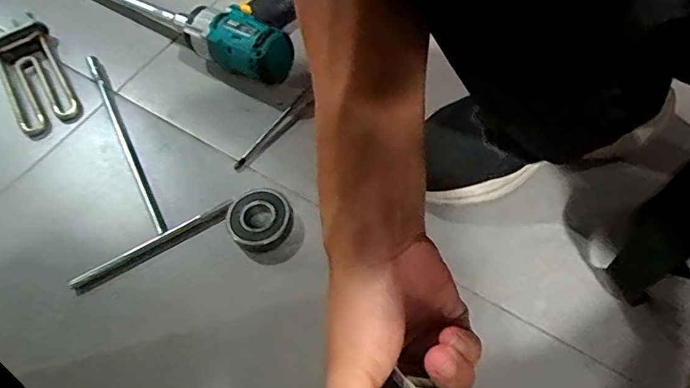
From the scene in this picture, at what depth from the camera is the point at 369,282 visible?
0.229 meters

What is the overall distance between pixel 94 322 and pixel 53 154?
21.5 centimetres

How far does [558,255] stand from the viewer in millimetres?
433

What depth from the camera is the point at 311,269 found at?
17.82 inches

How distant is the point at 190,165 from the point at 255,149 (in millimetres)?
70

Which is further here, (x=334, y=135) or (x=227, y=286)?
(x=227, y=286)

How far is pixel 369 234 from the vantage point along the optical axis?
0.237 m

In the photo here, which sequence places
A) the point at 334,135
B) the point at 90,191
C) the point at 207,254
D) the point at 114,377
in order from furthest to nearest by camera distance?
the point at 90,191 → the point at 207,254 → the point at 114,377 → the point at 334,135

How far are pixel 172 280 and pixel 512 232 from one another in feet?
1.033

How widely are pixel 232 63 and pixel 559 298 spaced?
1.336 ft

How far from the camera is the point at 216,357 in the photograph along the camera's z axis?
413 millimetres

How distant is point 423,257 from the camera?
245mm

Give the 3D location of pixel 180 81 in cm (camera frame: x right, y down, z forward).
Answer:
(-19.1, -13.0, 58.0)

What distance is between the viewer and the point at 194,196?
494 mm

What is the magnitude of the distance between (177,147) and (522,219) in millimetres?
362

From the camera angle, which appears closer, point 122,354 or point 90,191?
point 122,354

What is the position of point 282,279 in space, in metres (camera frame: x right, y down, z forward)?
(-0.057, 0.077, 0.450)

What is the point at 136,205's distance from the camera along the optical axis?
499 millimetres

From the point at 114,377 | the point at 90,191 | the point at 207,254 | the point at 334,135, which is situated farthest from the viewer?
the point at 90,191

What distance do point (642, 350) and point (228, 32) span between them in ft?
1.594

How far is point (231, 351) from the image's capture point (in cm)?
41.3

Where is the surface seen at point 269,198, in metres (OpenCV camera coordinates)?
(-0.072, 0.004, 0.477)

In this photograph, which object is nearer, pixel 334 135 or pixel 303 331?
pixel 334 135
